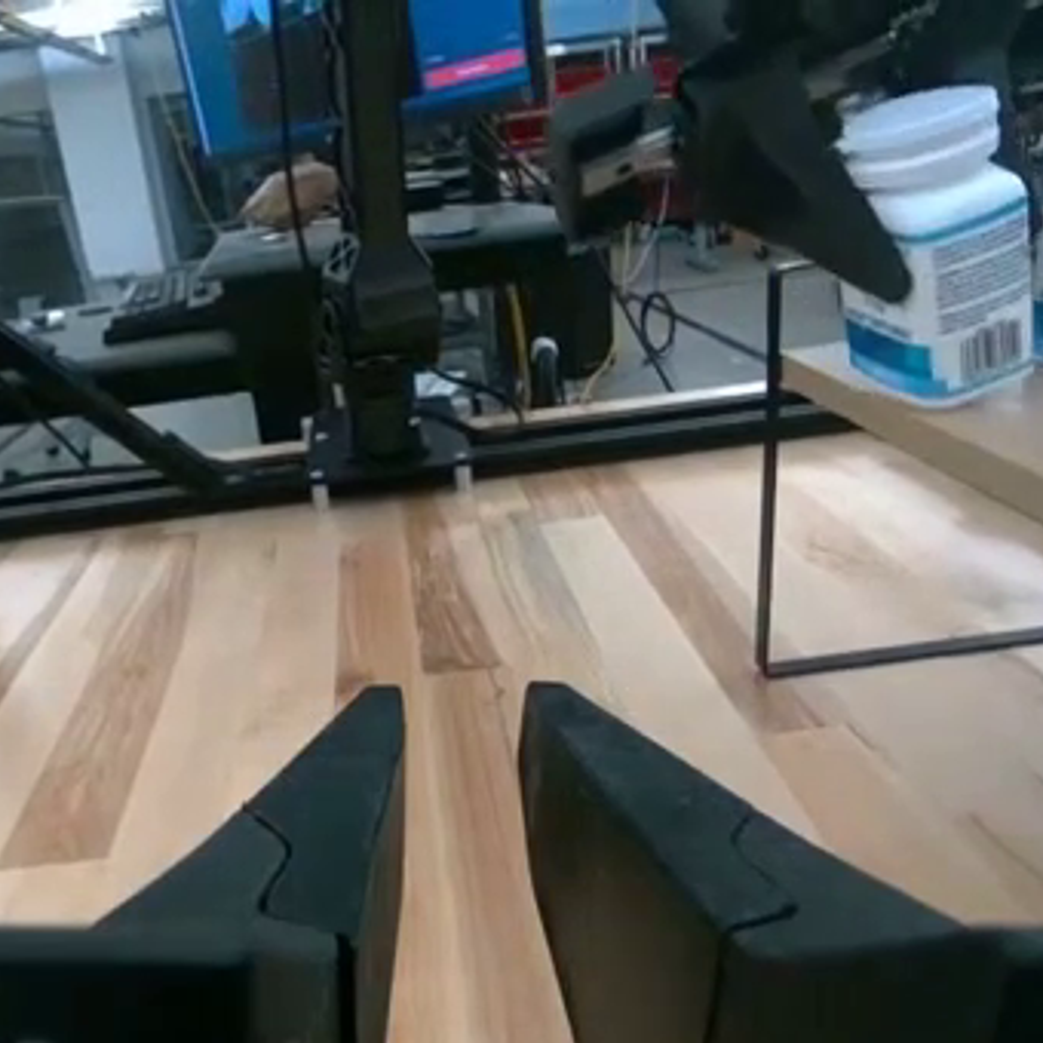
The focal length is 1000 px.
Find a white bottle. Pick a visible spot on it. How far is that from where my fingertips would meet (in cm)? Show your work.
Where the fingertips would meet: pixel (472, 733), depth ≈ 10.9 cm
White bottle: pixel (943, 351), depth ≈ 29.3 cm
Forward = object depth − fingertip depth = 29.3 − 10.9 = 18.4 cm
Right of the fingertips ≈ 15.7 cm
Down from the fingertips ≈ -8.1 cm
Distance = √(forward² + right² + down²) = √(18.4² + 15.7² + (-8.1)²) = 25.5 cm
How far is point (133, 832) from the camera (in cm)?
40.0
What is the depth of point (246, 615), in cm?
58.2
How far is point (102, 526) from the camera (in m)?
0.772
